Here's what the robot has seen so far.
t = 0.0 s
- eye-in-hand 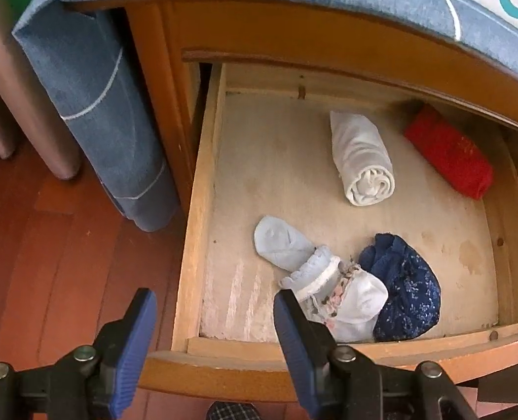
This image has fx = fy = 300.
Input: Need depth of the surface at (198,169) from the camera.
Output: ~21.4cm
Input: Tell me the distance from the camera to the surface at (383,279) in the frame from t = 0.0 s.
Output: ~24.2cm
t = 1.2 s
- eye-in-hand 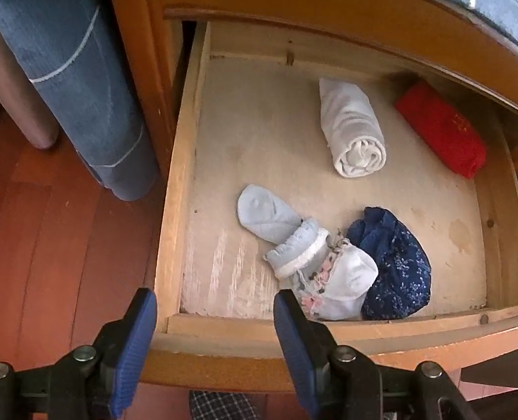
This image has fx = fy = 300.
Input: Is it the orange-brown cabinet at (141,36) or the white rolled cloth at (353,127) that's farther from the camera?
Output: The white rolled cloth
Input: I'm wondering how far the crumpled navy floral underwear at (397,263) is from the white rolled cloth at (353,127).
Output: ~11.7cm
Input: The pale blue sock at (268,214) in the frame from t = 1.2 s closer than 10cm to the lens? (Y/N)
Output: N
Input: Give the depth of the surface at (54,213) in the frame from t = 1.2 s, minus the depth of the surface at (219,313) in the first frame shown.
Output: 22.3cm
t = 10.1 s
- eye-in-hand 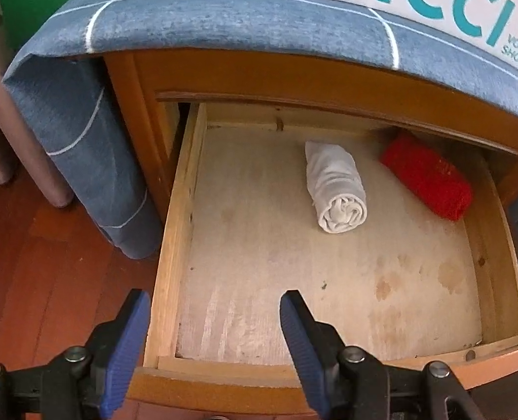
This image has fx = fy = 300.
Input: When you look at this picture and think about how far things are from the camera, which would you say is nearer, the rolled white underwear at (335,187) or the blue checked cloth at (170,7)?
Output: The blue checked cloth
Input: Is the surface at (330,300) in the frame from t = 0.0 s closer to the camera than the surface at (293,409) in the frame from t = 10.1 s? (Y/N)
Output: N
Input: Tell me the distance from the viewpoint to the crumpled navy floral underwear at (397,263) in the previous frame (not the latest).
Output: ~22.5cm
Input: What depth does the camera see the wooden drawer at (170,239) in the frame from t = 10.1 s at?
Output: ~21.2cm
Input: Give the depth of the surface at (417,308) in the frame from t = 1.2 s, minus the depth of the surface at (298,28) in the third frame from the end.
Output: 6.0cm
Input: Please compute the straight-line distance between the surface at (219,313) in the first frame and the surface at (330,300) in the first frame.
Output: ~9.0cm
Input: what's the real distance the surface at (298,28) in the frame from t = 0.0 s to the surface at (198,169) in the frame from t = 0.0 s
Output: ~11.9cm
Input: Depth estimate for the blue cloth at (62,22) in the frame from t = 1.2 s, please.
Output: ~10.2cm
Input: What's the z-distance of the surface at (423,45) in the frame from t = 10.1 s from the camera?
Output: ~10.5cm
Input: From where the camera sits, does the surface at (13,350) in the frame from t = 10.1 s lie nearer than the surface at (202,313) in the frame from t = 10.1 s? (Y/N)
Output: N
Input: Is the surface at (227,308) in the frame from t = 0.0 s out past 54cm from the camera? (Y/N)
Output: N
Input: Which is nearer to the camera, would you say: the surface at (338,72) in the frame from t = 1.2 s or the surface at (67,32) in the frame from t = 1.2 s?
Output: The surface at (67,32) in the frame from t = 1.2 s
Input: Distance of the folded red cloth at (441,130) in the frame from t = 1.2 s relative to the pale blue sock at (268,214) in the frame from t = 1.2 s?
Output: ~22.3cm
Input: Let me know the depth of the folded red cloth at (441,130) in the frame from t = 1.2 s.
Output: ~28.9cm
